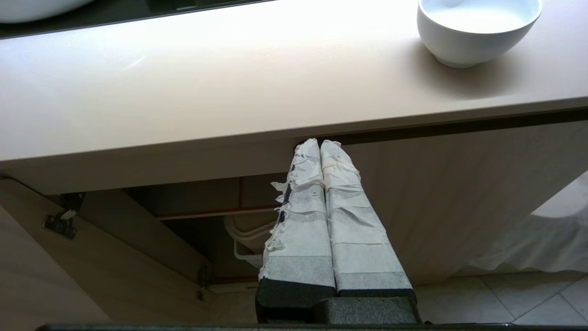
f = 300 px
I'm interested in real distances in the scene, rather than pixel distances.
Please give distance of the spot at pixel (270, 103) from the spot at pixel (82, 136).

22.2 cm

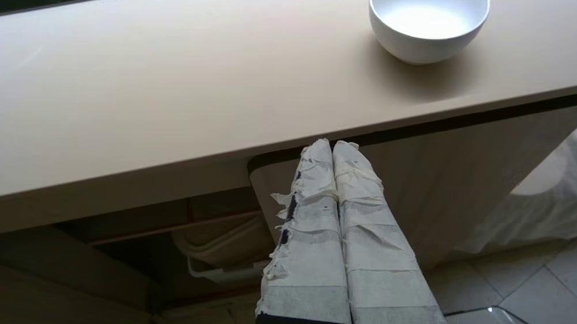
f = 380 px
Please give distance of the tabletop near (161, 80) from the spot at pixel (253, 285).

82.5 cm

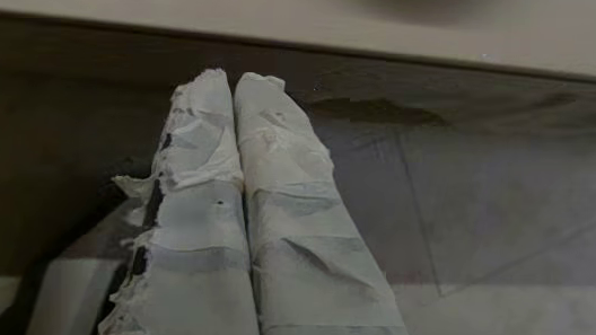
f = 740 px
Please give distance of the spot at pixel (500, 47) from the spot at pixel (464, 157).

111.4 cm

